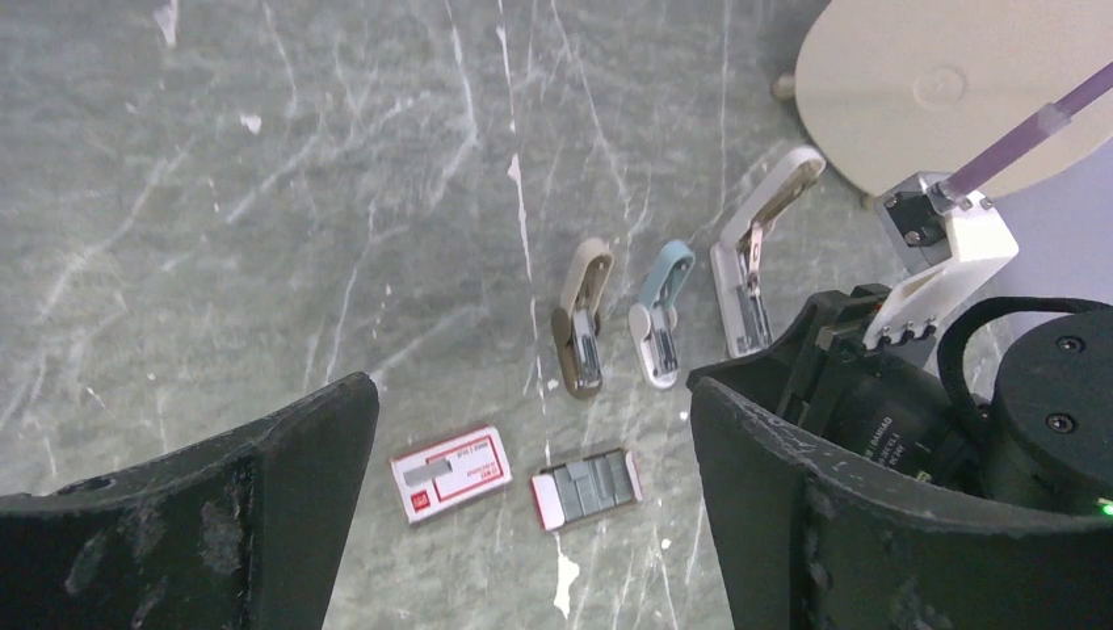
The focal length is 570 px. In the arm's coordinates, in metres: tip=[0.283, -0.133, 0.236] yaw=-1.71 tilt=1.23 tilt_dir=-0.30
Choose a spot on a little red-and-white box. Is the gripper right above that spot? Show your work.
Little red-and-white box: at (457, 469)
Going straight down, the gripper lands at: (390, 448)
Offset right in the picture: about 0.038 m
Offset up in the picture: about -0.012 m
Picture right, in the arm's axes = (cos(yaw), sin(yaw)) = (cos(-1.71), sin(-1.71)) = (-0.139, -0.990)
Picture up, in the arm's axes = (-sin(yaw), cos(yaw)) = (0.990, -0.139)
Move = offset right * picture right + offset up * picture up = 0.038 * (-0.139, -0.990) + (-0.012) * (0.990, -0.139) = (-0.017, -0.036) m
Goal = tip + move = (0.283, -0.133) + (-0.017, -0.036) = (0.266, -0.169) m
Length of the move = sqrt((-0.017)^2 + (-0.036)^2) = 0.040 m
Lined up (within 0.02 m)? 0.040 >= 0.02, so no
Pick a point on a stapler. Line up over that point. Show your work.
Stapler: at (735, 250)
Going straight down, the gripper lands at: (390, 448)
Offset right in the picture: about 0.255 m
Offset up in the picture: about 0.168 m
Picture right, in the arm's axes = (cos(yaw), sin(yaw)) = (cos(-1.71), sin(-1.71)) = (-0.139, -0.990)
Picture up, in the arm's axes = (-sin(yaw), cos(yaw)) = (0.990, -0.139)
Move = offset right * picture right + offset up * picture up = 0.255 * (-0.139, -0.990) + 0.168 * (0.990, -0.139) = (0.131, -0.276) m
Goal = tip + move = (0.283, -0.133) + (0.131, -0.276) = (0.414, -0.409) m
Length of the move = sqrt(0.131^2 + (-0.276)^2) = 0.306 m
Already lined up (within 0.02 m)? 0.306 >= 0.02, so no
